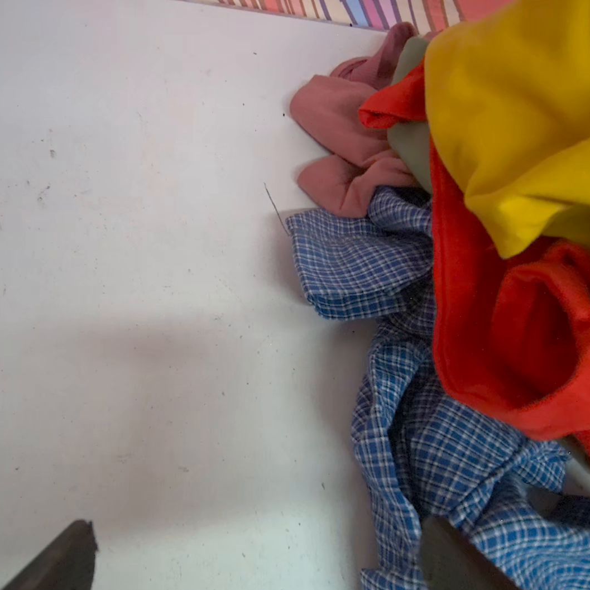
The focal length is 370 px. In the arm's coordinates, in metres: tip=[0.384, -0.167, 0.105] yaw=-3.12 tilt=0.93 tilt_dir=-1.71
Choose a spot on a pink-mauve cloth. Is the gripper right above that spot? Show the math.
Pink-mauve cloth: pixel (341, 180)
Spot straight below the gripper: (210, 535)
Offset right in the picture ≈ 0.073 m
Offset up in the picture ≈ 0.195 m
Picture right, in the arm's axes = (cos(yaw), sin(yaw)) = (cos(-3.12), sin(-3.12)) = (-1.000, -0.022)
Picture up, in the arm's axes = (-sin(yaw), cos(yaw)) = (0.022, -1.000)
Move = offset right × picture right + offset up × picture up = 0.073 × (-1.000, -0.022) + 0.195 × (0.022, -1.000) = (-0.069, -0.197) m
Goal = tip + move = (0.384, -0.167) + (-0.069, -0.197) = (0.315, -0.364) m
Distance to move = √((-0.069)² + (-0.197)²) = 0.209 m
Lined up (within 0.02 m)? 0.209 ≥ 0.02, so no
